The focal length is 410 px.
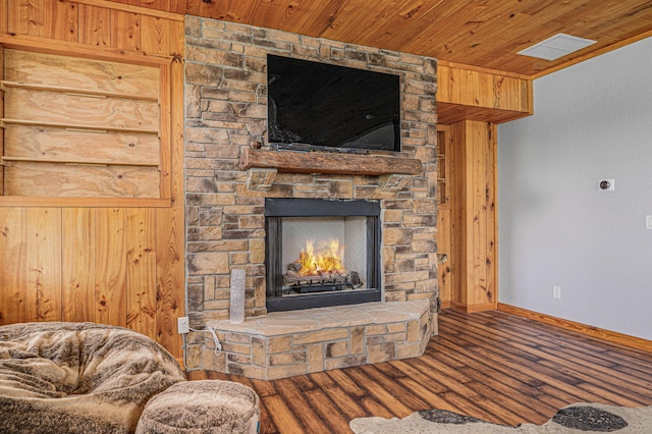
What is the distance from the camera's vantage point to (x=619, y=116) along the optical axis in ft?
11.6

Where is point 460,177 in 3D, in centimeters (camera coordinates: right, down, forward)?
(154, -45, 473)

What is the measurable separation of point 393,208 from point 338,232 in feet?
1.82

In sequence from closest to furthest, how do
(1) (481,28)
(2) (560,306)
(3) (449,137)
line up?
(1) (481,28) → (2) (560,306) → (3) (449,137)

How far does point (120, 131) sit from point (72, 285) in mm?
1129

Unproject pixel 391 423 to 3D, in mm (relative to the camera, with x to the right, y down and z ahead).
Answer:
(336, 1056, 2123)

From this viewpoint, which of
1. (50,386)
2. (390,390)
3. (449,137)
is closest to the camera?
(50,386)

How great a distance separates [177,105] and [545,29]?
2.87 meters

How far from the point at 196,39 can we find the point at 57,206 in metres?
1.48

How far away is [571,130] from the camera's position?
3.95 meters

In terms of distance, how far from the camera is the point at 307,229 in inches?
143

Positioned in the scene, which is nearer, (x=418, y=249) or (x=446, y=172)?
(x=418, y=249)

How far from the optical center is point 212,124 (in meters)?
3.02

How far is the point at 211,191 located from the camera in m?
3.01

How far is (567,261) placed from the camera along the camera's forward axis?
398cm

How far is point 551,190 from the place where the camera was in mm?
4152

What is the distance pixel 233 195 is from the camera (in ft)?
10.1

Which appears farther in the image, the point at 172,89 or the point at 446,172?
the point at 446,172

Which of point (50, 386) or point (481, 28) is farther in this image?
point (481, 28)

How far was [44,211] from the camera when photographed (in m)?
2.68

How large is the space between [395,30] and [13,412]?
3.19 m

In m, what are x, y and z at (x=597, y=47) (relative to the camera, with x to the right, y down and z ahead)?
(2.35, -1.47, 3.59)

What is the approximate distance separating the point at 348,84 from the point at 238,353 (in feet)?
7.26
